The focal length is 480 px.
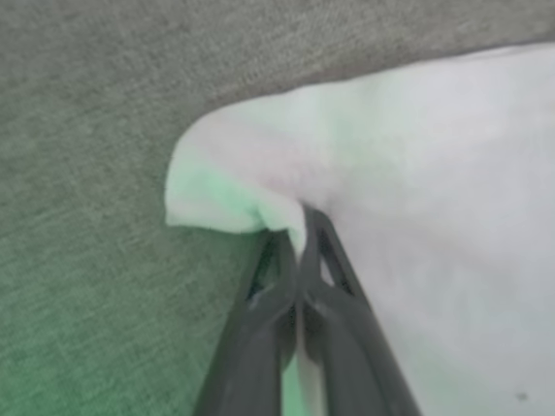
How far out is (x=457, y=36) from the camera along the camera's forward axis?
128 millimetres

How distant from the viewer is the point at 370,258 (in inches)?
4.25

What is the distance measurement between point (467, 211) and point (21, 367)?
106mm

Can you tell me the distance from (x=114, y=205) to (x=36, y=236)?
0.018 metres

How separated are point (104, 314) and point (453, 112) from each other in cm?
9.4

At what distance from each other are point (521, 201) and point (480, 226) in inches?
0.49

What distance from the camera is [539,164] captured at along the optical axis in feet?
0.371

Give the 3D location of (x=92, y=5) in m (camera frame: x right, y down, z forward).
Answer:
(-0.044, -0.048, 0.110)

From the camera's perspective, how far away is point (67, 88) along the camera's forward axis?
110mm

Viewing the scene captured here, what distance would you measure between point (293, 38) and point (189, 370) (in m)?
0.085

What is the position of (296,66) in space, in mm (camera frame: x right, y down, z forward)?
(5, -36, 119)

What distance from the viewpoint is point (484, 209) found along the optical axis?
111mm

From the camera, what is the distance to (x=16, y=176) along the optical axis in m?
0.109

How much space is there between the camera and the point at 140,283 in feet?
0.379

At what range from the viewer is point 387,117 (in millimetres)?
110

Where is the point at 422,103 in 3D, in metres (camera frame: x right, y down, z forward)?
(0.034, -0.025, 0.108)

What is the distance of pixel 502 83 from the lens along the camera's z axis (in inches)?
4.22
